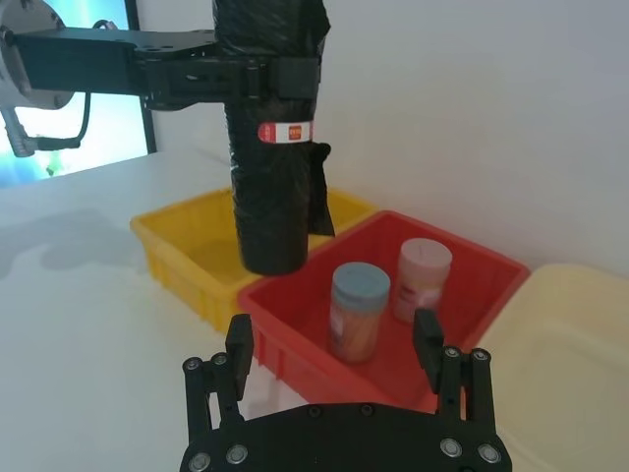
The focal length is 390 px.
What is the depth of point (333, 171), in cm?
62.2
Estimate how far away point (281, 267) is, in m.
0.265
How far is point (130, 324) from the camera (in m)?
0.395
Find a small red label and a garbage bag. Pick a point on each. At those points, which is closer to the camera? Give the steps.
Small red label: pixel (284, 131), depth ≈ 21.5 cm
Garbage bag: pixel (274, 206), depth ≈ 24.0 cm
Compare the depths: 21.5 < 24.0
Answer: small red label
